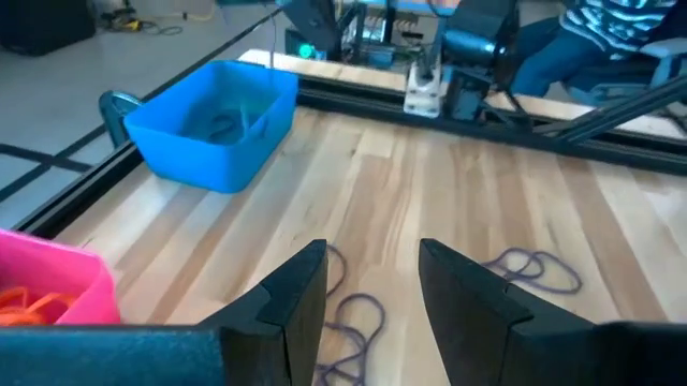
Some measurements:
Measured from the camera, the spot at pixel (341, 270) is 0.31 metres away.
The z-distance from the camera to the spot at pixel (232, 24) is 3.43 metres.
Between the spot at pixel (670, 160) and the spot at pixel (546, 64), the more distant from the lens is the spot at pixel (546, 64).
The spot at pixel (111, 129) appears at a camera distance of 0.45 metres.
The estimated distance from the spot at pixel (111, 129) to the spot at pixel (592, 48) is 1.96 metres.
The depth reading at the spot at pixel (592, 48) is 1.61 metres.
